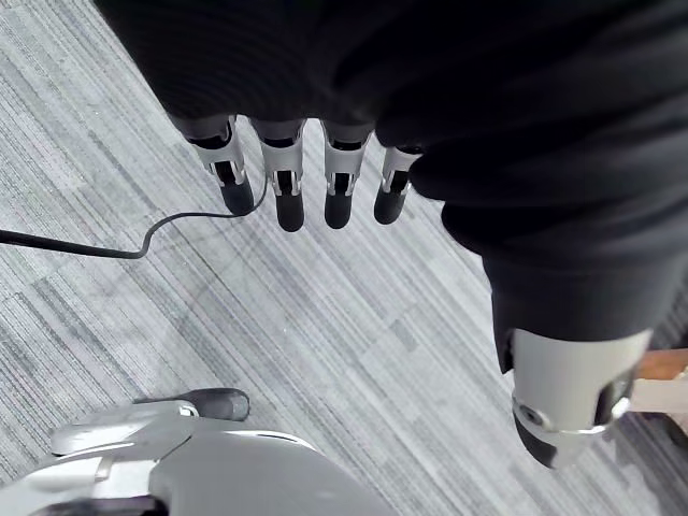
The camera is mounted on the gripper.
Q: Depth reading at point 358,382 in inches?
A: 24.1
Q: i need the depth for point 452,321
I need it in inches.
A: 27.4
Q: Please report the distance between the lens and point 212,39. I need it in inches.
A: 2.4
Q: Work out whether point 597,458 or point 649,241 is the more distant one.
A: point 597,458
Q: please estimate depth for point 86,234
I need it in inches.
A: 21.1
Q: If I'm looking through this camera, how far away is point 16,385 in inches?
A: 18.5
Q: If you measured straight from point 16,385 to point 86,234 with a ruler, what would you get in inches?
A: 9.5
